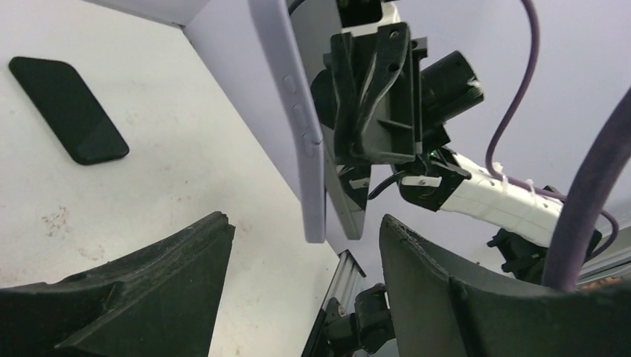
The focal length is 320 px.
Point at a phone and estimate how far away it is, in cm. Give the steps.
Position in the image: (49, 78)
Opposite edges: (34, 58), (107, 161)
Size in the image = √((107 − 34)² + (161 − 58)²) = 126 px
Physical size ≈ 15.5 cm
Distance = focal length × physical size ÷ size in the image = 320 × 15.5 ÷ 126 = 39.4 cm
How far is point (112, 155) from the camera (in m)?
0.417
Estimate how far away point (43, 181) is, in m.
0.339
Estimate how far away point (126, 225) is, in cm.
39.2
